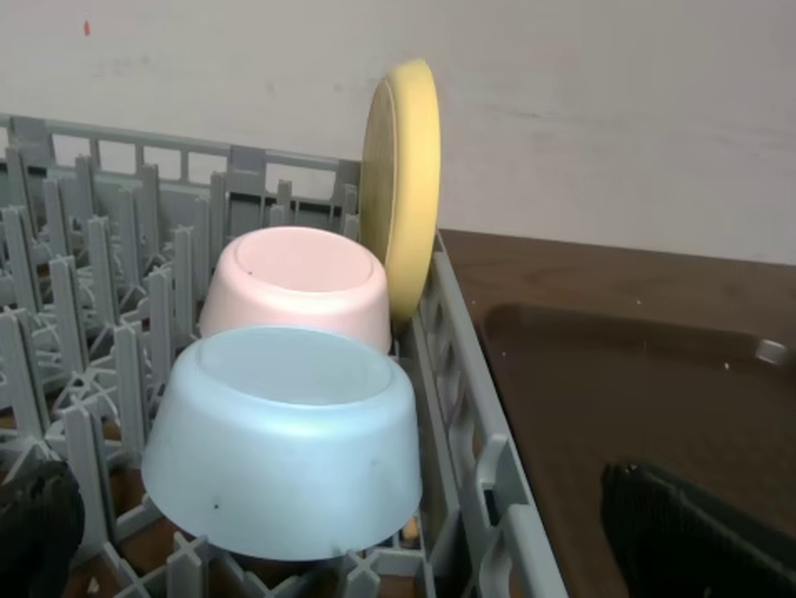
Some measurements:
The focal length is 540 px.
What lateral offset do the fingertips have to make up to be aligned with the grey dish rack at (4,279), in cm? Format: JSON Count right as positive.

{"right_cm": -23.3}

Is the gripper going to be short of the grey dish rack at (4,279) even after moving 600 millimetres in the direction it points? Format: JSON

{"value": false}

